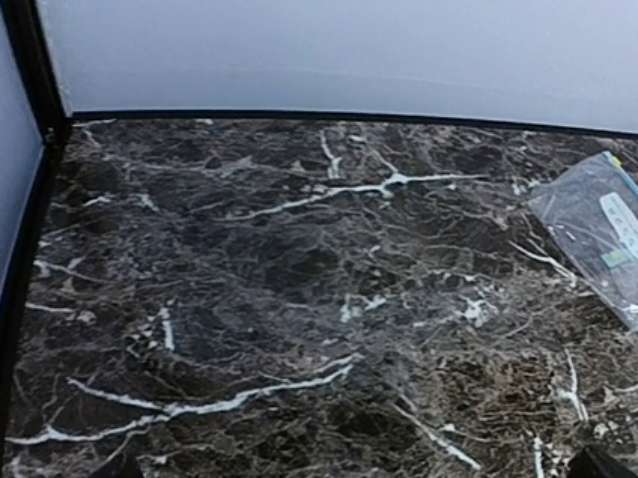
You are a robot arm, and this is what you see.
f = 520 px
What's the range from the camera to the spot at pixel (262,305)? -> About 42.7 cm.
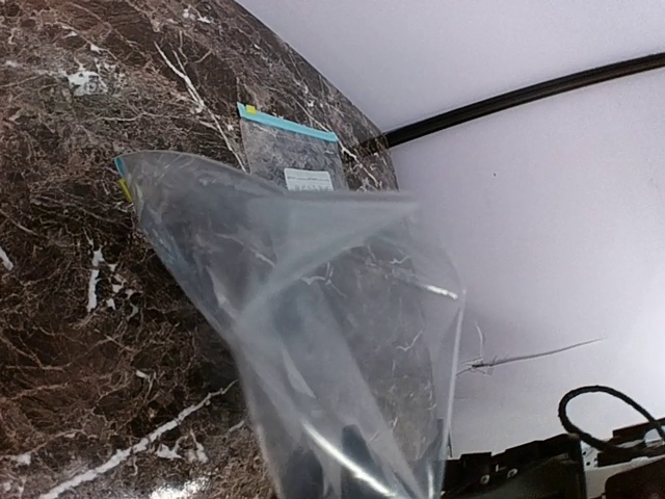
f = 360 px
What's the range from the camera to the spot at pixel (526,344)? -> About 68.8 cm.
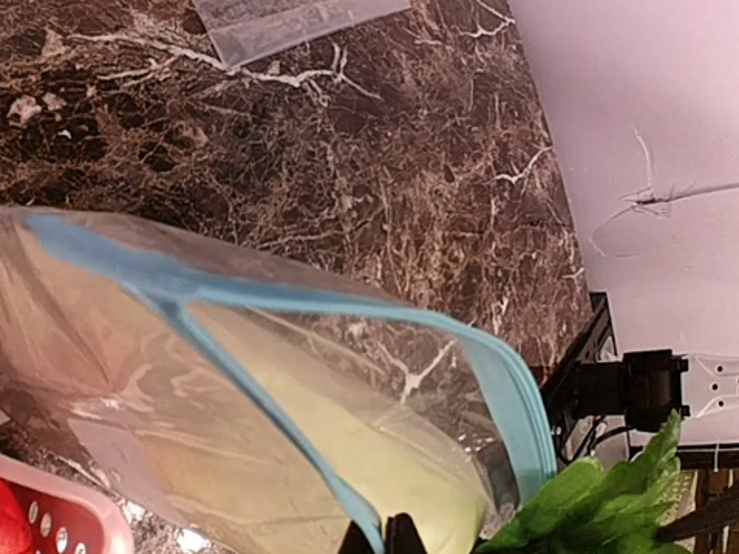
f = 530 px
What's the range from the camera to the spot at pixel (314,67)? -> About 32.8 cm.
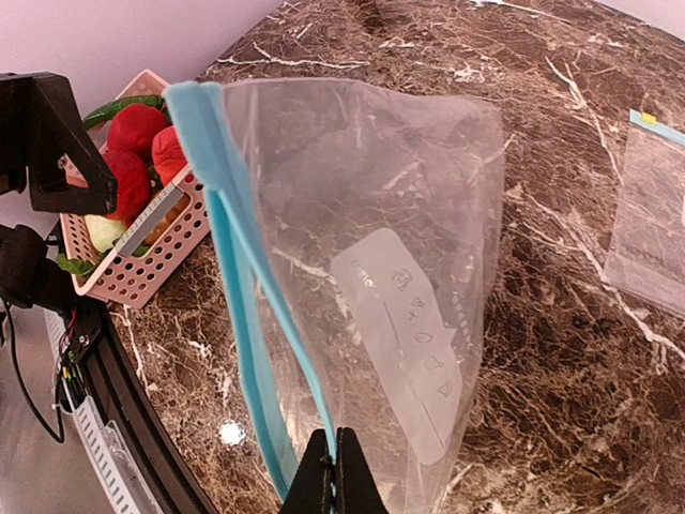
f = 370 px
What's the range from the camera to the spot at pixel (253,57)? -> About 48.3 cm.
